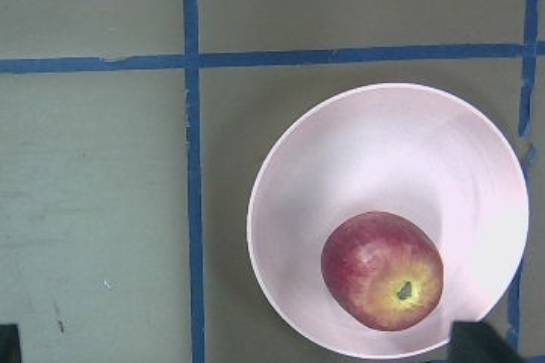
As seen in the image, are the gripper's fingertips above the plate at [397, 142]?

No.

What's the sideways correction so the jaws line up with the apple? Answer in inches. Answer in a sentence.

The off-center distance of the apple from the gripper centerline is 4.3 in right.

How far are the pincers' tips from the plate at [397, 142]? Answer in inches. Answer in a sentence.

Measured from the fingertips, the plate is 14.8 in away.

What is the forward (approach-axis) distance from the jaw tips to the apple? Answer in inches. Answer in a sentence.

Looking down the gripper's axis, the fingertips are behind the apple by 11.1 in.

